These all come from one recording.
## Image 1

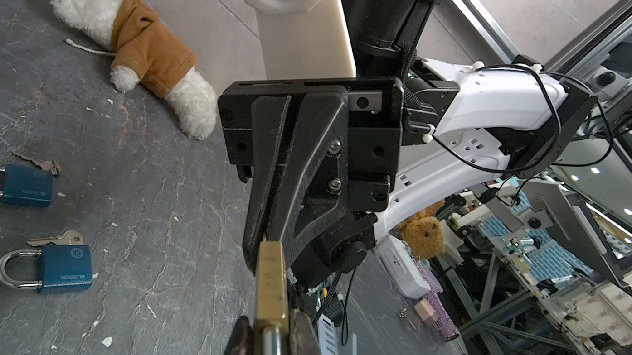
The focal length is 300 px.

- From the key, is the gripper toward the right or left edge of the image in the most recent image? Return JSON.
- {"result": "right"}
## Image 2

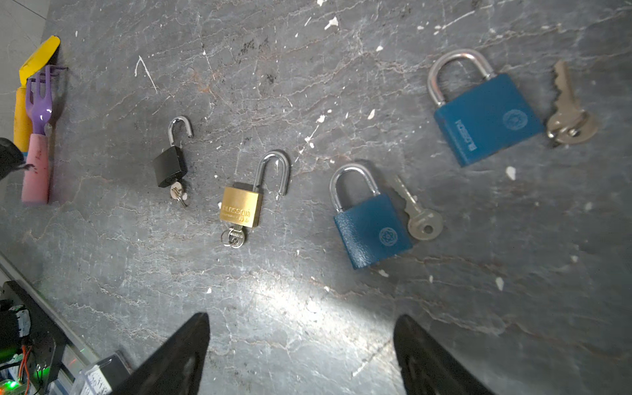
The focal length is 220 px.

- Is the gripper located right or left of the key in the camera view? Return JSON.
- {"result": "left"}
